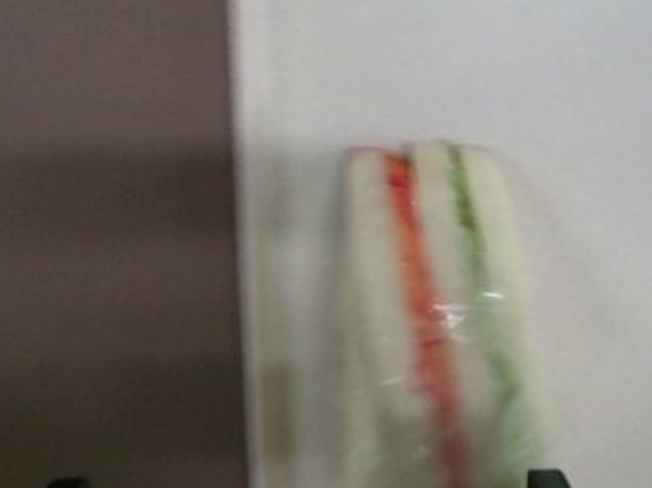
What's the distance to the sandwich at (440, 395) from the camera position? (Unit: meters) 0.179 m
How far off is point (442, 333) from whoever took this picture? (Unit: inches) 7.5 in
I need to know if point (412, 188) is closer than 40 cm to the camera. yes
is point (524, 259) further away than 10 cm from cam yes
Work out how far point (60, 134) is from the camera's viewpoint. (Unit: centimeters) 25.7 cm
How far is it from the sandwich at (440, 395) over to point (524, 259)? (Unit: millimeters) 87 mm
